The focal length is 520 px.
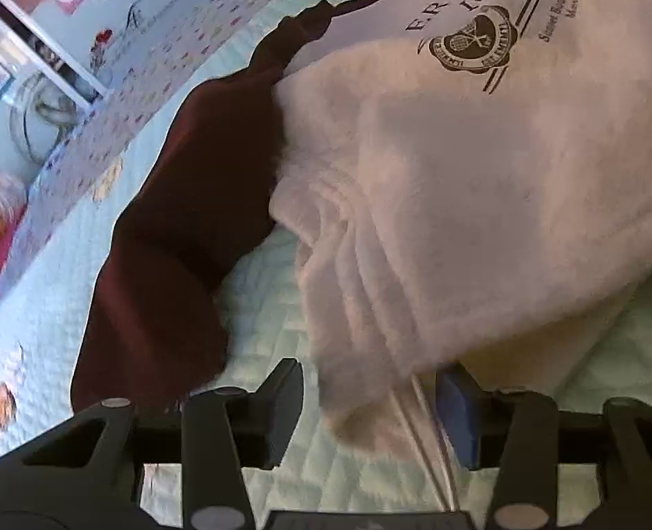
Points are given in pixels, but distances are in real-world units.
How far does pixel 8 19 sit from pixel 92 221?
6.281 ft

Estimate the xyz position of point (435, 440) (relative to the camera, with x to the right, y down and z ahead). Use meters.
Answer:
(0.034, 0.057, 0.156)

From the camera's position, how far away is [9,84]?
6.443 feet

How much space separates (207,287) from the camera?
307 mm

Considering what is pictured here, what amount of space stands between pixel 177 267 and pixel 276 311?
6.4 centimetres

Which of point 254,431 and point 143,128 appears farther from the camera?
point 143,128

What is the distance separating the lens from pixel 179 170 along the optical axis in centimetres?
27.8

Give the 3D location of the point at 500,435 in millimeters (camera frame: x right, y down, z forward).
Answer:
(33, 33, 91)

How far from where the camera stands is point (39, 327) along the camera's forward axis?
1.884ft

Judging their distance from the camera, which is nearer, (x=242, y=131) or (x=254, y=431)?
(x=254, y=431)

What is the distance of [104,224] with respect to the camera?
60.3 cm

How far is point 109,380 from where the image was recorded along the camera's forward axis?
0.271 m

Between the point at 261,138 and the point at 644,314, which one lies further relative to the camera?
the point at 261,138

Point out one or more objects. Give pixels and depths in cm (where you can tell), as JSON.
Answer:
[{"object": "cream hoodie", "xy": [550, 162]}, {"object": "white drawstring", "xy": [439, 456], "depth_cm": 15.6}, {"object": "dark brown sleeve", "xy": [155, 274], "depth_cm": 27.7}]

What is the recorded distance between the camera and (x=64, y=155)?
1.349 meters

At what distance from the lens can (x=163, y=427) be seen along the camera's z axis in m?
0.091

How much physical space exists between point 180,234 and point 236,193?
3.8 centimetres
